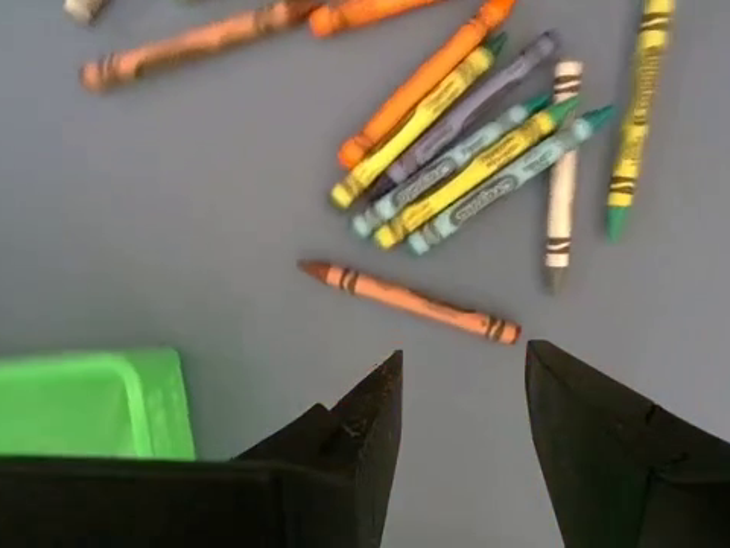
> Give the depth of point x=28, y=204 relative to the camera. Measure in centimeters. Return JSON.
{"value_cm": 20.3}
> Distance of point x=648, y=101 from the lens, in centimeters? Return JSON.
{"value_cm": 17.7}
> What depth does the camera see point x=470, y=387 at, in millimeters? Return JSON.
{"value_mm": 203}
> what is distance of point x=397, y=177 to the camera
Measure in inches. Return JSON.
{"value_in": 7.4}
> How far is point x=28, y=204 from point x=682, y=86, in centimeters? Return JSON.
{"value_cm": 26.0}
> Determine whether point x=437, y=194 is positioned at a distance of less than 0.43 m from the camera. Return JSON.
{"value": true}
